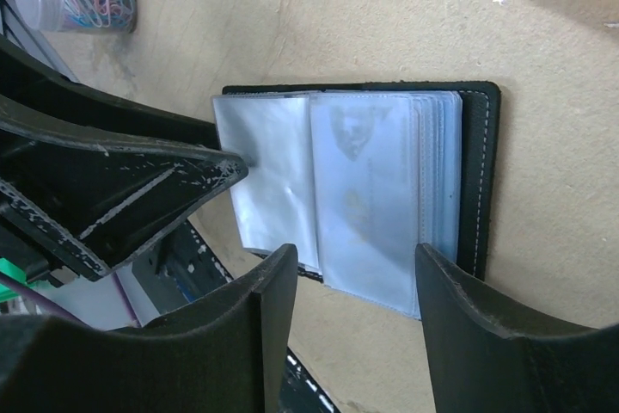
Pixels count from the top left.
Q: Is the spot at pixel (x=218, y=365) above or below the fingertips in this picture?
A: Below.
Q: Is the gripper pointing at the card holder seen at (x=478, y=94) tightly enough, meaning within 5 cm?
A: No.
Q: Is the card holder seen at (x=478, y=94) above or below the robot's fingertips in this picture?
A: Above.
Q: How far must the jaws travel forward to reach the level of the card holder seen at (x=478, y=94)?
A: 0.03 m.
